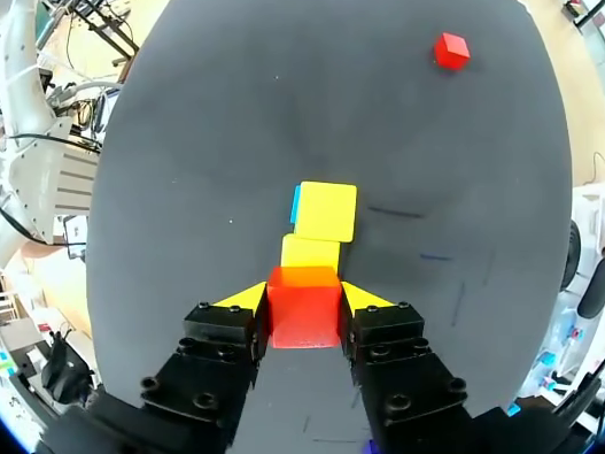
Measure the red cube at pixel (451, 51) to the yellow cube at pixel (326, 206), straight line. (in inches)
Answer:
8.9 in.
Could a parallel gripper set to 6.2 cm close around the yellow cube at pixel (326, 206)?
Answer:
Yes.
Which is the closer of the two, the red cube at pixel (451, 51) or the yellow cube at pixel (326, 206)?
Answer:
The yellow cube.
